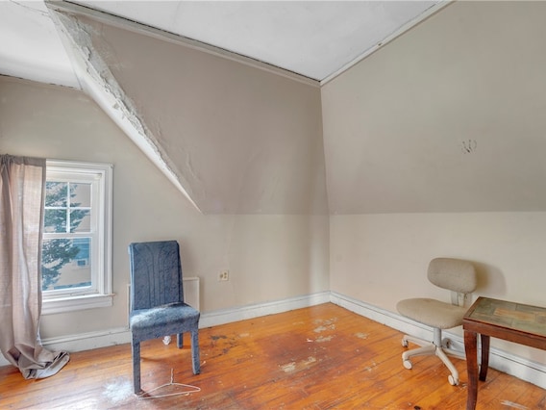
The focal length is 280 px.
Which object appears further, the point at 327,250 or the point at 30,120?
the point at 327,250

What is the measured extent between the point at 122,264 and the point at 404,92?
109 inches

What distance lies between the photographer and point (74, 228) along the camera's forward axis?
2383 millimetres

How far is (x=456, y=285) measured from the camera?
2.31m

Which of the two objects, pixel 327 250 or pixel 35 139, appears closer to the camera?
pixel 35 139

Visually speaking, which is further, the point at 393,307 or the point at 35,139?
the point at 393,307

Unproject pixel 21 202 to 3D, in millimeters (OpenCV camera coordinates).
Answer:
(-1921, -19, 2034)

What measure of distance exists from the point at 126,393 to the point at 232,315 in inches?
52.5

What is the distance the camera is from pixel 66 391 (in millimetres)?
1798

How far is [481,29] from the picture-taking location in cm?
160

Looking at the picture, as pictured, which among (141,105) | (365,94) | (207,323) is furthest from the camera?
(207,323)

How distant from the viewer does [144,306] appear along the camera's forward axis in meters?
2.24

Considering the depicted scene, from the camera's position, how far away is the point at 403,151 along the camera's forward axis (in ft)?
8.03

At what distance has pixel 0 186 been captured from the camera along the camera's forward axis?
1956 millimetres

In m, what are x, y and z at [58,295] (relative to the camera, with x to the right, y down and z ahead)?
(-1.82, 0.77, 2.27)

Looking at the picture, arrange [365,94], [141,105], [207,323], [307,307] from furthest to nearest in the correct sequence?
[307,307], [207,323], [365,94], [141,105]

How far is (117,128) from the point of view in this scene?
98.4 inches

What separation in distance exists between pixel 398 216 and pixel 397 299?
87cm

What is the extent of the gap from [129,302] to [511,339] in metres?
2.79

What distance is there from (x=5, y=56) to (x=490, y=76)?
3210 millimetres

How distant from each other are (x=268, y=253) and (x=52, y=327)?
6.95 ft

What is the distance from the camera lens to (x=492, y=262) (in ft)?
7.48

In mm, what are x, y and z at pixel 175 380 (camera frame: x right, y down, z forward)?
(-697, 1250, 1946)
